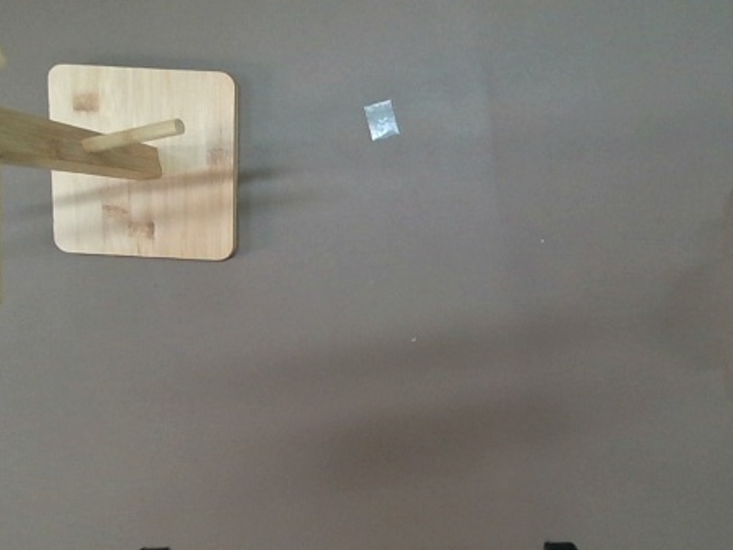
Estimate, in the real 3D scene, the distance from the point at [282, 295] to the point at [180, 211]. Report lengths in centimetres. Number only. 11.5
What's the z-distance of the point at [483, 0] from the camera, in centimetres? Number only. 53.6
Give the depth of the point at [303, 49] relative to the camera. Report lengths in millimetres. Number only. 552
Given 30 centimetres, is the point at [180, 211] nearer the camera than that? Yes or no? no
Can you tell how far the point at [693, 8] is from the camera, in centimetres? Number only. 52.3
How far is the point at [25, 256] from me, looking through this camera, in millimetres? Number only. 589
